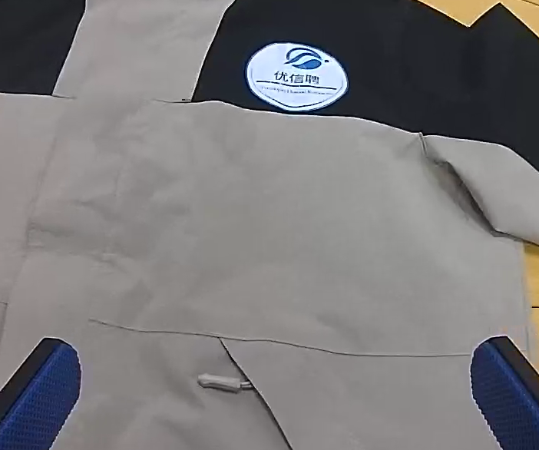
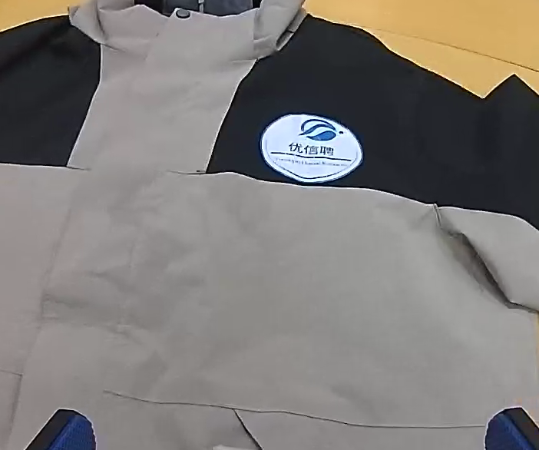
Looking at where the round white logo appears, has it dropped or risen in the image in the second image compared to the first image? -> dropped
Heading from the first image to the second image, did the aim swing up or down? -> up
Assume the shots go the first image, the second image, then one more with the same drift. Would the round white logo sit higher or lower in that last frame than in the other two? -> lower
